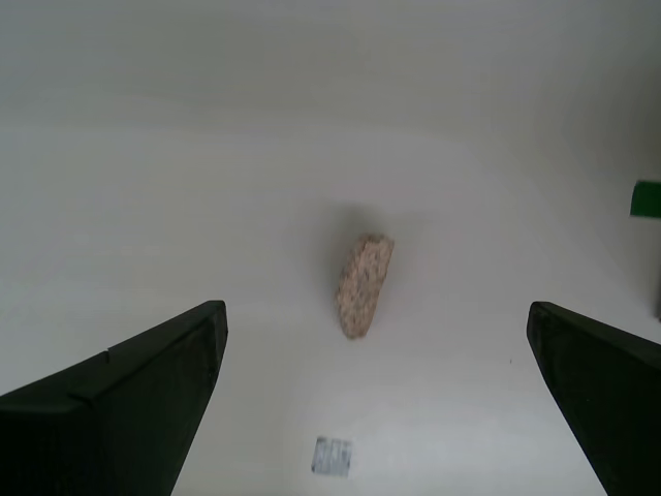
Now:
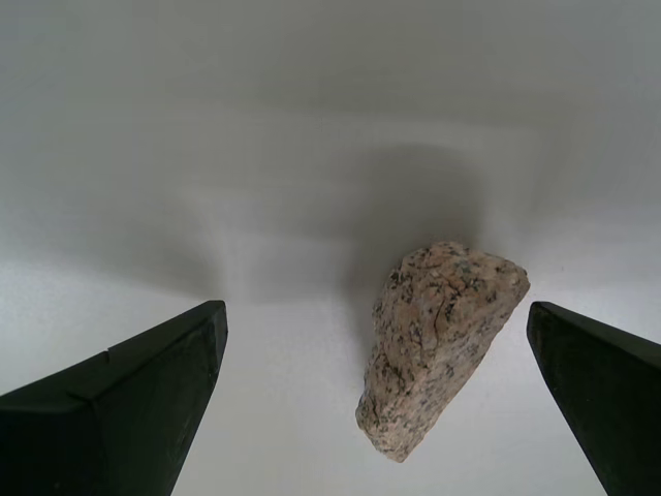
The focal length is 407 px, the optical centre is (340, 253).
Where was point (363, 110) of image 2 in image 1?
[334, 188]
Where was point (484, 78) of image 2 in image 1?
[379, 177]
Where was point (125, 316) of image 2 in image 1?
[228, 277]
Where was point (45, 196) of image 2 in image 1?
[204, 222]
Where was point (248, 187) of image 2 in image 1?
[288, 218]
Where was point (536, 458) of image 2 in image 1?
[427, 358]
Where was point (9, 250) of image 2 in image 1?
[183, 245]
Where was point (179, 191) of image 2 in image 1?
[259, 220]
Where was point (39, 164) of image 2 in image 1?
[204, 208]
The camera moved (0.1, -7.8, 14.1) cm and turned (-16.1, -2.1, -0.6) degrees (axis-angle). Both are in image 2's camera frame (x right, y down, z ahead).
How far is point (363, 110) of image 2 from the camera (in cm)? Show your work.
In image 1: (334, 188)
Lens distortion: small
Corrected for the turn = (334, 188) rotated by (16.1, 2.1, 0.6) degrees = (351, 62)
Disparity in y = 62 - 110 = -48 px
Pixels from centre = 62 - 253 = -191 px
Depth = (focal length × move down - pixels from centre × move ahead) / disparity = (407 × (-7.8) - (-191) × 14.1) / (-48) = (-3174.6 - (-2693.1)) / (-48) = -481.5 / (-48) = 10.0 cm
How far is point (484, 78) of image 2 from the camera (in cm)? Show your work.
In image 1: (379, 177)
Lens distortion: small
Corrected for the turn = (379, 177) rotated by (16.1, 2.1, 0.6) degrees = (400, 48)
Disparity in x = 400 - 484 = -84 px
Pixels from centre = 400 - 340 = 60 px
Depth = (focal length × move right - pixels from centre × move ahead) / disparity = (407 × 0.1 - 60 × 14.1) / (-84) = (40.7 - 846) / (-84) = -805.3 / (-84) = 9.6 cm
